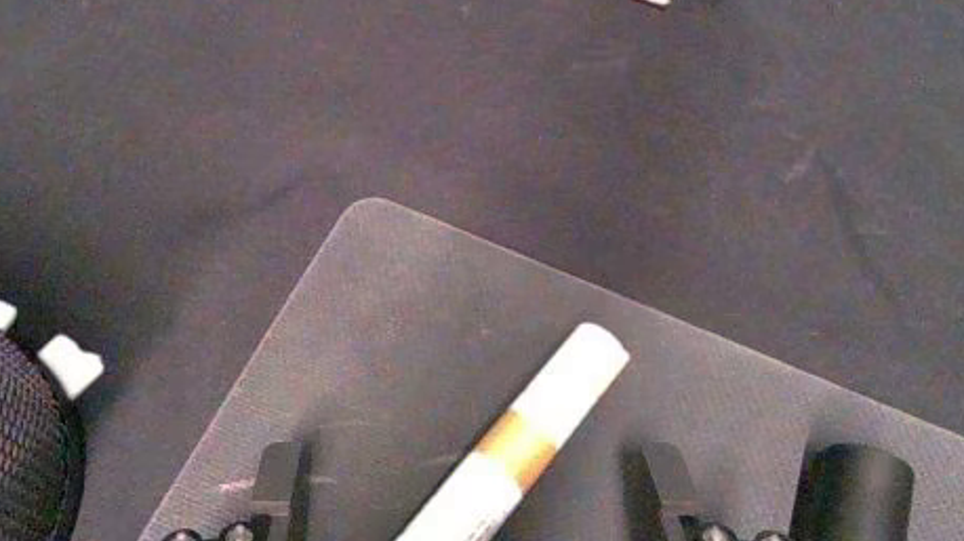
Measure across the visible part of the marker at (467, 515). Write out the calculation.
True size ≈ 1.6 cm
Endpoints: (435, 488), (493, 538)
Apparent size = √((493 − 435)² + (538 − 488)²) = 77 px
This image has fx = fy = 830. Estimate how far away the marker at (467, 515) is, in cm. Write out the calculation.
Depth = focal length × true size / apparent size = 830 × 1.6 / 77 = 17.2 cm
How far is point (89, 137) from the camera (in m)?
0.242
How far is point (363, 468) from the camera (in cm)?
19.0
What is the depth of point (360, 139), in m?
0.245
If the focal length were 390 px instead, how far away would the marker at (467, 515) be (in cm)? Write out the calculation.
Depth = focal length × true size / apparent size = 390 × 1.6 / 77 = 8.1 cm
